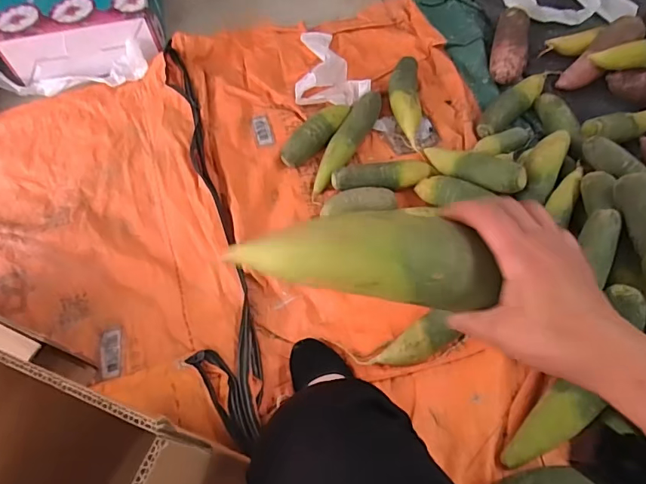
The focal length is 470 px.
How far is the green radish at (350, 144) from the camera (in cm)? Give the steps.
Edges: (378, 91), (312, 194)
Actual span ~ 25.1 cm
Apparent span = sqrt((378 - 312)**2 + (194 - 91)**2) = 122 px
Depth = focal length * actual span / apparent span = 470 * 25.1 / 122 = 96.7 cm
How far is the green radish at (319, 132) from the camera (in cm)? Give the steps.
Edges: (285, 164), (345, 104)
Actual span ~ 17.6 cm
Apparent span = sqrt((345 - 285)**2 + (164 - 104)**2) = 85 px
Depth = focal length * actual span / apparent span = 470 * 17.6 / 85 = 97.3 cm
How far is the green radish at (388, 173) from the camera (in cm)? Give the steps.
Edges: (331, 181), (434, 172)
Actual span ~ 20.3 cm
Apparent span = sqrt((434 - 331)**2 + (181 - 172)**2) = 103 px
Depth = focal length * actual span / apparent span = 470 * 20.3 / 103 = 92.6 cm
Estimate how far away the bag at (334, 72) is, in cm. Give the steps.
Edges: (294, 85), (371, 85)
Actual span ~ 17.7 cm
Apparent span = 371 - 294 = 77 px
Depth = focal length * actual span / apparent span = 470 * 17.7 / 77 = 108.0 cm
